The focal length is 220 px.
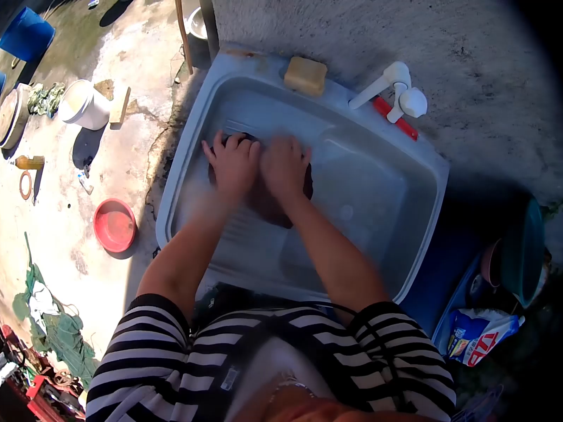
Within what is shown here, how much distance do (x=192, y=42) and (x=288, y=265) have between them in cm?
176.0

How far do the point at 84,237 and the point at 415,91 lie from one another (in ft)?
7.35

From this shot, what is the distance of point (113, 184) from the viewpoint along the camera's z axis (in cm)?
145.7

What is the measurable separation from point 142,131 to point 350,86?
1.50m

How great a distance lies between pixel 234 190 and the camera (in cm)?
41.0

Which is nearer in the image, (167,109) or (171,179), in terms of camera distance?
(171,179)

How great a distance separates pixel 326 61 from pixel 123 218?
1.65 metres

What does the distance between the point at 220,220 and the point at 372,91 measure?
1.357 ft

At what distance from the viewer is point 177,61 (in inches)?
48.98

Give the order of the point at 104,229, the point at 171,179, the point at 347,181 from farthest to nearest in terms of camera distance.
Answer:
the point at 104,229 > the point at 347,181 > the point at 171,179

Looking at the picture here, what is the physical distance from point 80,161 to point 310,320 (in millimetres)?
2000

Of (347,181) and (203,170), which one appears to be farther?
(347,181)

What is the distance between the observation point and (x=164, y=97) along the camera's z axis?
1.31 metres

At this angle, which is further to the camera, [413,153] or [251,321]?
[413,153]

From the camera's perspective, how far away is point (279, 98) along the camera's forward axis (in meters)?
0.53

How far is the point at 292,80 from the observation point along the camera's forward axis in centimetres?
41.2

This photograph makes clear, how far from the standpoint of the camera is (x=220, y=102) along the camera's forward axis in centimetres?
48.1

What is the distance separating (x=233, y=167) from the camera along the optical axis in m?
0.41

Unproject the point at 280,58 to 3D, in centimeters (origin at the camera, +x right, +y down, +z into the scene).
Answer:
(0.9, -36.4, 42.7)

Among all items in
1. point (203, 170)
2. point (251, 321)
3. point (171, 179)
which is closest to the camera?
point (251, 321)

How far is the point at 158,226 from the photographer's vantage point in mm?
456

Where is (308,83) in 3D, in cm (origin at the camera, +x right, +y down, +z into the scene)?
(6.6, -27.4, 40.9)

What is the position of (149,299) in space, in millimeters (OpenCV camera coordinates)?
(-182, 126, 243)
